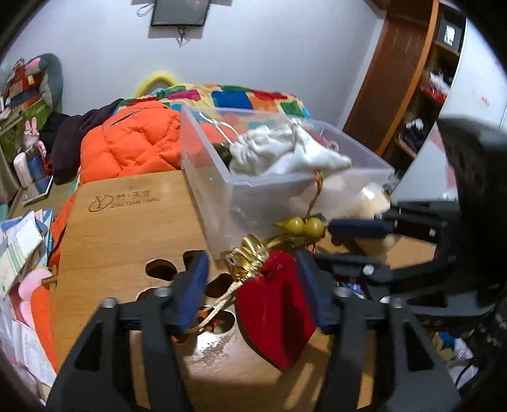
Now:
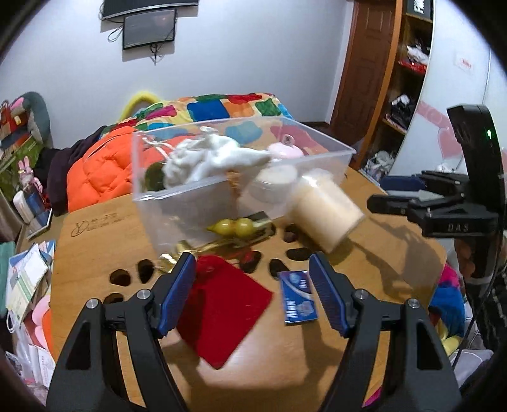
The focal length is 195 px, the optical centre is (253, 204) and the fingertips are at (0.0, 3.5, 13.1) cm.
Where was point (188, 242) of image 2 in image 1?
[255, 237]
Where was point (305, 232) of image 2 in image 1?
[355, 238]
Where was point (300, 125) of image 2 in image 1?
[341, 135]
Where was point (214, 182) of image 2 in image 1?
[303, 179]
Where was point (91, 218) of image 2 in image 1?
[116, 193]
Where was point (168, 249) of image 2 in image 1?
[231, 242]
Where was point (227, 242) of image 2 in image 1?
[284, 240]
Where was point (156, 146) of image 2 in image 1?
[216, 126]
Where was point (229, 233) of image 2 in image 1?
[300, 232]
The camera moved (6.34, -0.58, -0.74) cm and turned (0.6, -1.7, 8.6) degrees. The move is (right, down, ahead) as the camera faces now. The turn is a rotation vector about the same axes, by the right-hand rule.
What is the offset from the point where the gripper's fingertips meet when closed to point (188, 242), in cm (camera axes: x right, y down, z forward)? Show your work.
Match in image 1: (255, 237)
Lens distortion: small
With the camera's turn undone = (255, 237) rotated by (-0.6, 1.7, -8.6) degrees = (266, 238)
Parallax in x = 266 − 188 = 78 px
Pixels from centre = 266 − 253 = 13 px
Depth = (focal length × move right − pixels from centre × move ahead) / parallax = (195 × 6.34 − 13 × (-0.74)) / 78 = (1236.3 − (-9.62)) / 78 = 1245.92 / 78 = 16.0 cm
Right of the camera ≈ -5.6 cm
Down from the camera ≈ 3.3 cm
From the fingertips = (right, down, depth) − fingertips = (-5.6, 3.3, 16.0) − (0.0, 3.5, 13.1) = (-5.6, -0.2, 2.9) cm
Is that point where the fingertips would close? no
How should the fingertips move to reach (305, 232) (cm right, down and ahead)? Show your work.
Match in image 1: (355, 238)
Lens distortion: too large to triangulate
Estimated depth ≈ 18.6 cm
Right of the camera = (x − centre x) × depth / focal length = (305 − 253) × 18.6 / 195 = 5.0 cm
Down from the camera = (y − centre y) × depth / focal length = (232 − 204) × 18.6 / 195 = 2.7 cm
From the fingertips = (right, down, depth) − fingertips = (5.0, 2.7, 18.6) − (0.0, 3.5, 13.1) = (5.0, -0.8, 5.5) cm
Is that point where the fingertips would close? no
